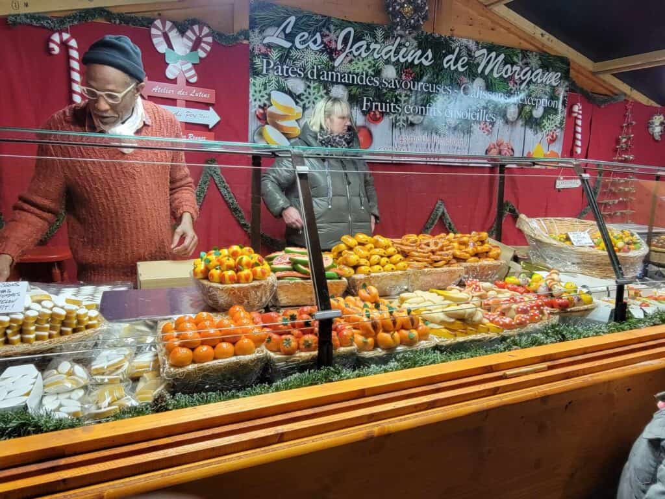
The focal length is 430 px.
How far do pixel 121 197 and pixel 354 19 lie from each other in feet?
11.9

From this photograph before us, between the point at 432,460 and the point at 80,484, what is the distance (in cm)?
96

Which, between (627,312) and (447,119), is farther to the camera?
(447,119)

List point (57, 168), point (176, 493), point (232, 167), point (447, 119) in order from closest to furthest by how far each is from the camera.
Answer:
1. point (176, 493)
2. point (57, 168)
3. point (232, 167)
4. point (447, 119)

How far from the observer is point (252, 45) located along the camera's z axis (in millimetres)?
3914

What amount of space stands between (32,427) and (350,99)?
401cm

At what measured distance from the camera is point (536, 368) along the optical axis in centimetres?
153

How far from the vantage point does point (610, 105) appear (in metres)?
5.96

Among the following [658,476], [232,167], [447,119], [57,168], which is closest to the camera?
[658,476]

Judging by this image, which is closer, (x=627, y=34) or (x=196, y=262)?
(x=196, y=262)

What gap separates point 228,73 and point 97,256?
8.96ft

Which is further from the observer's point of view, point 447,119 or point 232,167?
point 447,119

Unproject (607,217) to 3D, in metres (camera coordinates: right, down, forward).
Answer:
(1.81, -0.21, 2.85)

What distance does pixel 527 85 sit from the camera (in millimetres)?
5293

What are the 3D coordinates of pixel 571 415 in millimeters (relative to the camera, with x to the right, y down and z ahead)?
(868, 602, 1573)

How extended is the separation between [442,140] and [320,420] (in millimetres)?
4322

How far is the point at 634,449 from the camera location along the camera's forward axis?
4.81 feet

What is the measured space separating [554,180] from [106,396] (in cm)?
257

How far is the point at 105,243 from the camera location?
168 cm

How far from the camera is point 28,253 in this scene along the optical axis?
56.2 inches

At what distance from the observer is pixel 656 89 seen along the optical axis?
20.5 ft

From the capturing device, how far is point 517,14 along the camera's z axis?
17.0 ft

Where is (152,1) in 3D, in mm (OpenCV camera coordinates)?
(-1475, -2028, 3551)
